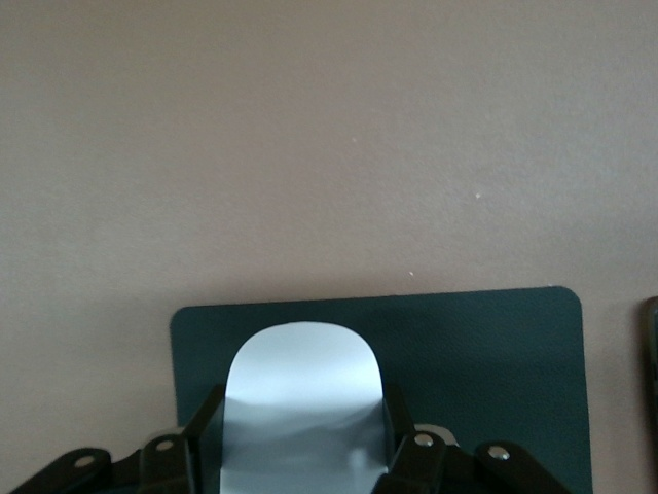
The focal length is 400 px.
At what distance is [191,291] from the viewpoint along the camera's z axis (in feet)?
0.692

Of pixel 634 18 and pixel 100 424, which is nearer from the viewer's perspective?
pixel 634 18

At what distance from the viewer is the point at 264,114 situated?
0.670 feet

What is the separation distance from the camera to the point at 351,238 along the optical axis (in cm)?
20.1

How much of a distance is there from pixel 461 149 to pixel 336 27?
8.8cm

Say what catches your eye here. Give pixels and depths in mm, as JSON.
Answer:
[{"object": "small glossy white oval mouse", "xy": [300, 396], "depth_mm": 144}]

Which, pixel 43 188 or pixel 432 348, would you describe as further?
pixel 43 188

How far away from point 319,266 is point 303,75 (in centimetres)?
9.7

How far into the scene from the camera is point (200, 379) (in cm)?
21.1

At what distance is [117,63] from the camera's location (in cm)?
21.2

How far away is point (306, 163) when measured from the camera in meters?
0.202

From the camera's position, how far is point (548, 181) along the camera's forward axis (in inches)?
7.48

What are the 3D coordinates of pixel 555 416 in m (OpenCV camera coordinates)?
(0.109, 0.080, 0.192)

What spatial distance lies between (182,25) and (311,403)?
0.651 ft

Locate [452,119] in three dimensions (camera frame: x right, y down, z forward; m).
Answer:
(0.059, -0.064, 0.194)

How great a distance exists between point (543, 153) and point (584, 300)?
7.3 centimetres

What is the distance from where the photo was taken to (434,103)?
0.195 metres

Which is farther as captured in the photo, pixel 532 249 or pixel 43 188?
pixel 43 188
